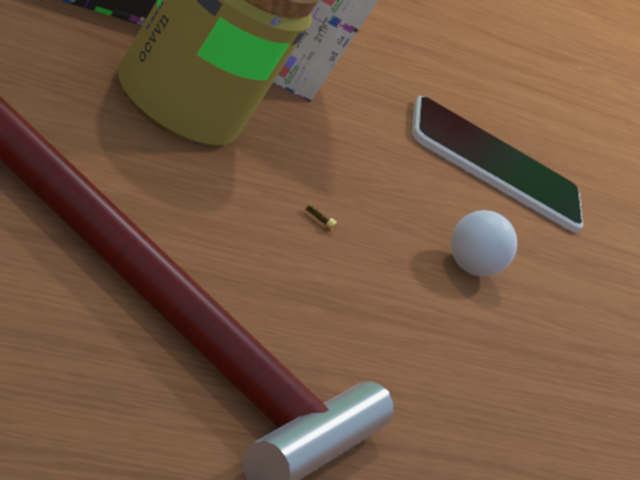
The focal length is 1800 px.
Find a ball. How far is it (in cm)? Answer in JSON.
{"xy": [483, 243], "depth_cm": 114.6}
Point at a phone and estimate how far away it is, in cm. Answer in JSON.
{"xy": [496, 163], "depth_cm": 131.7}
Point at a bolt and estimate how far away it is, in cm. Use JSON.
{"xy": [321, 217], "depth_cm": 111.2}
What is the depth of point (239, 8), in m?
1.050
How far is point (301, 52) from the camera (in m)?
1.224
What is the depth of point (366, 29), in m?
1.405
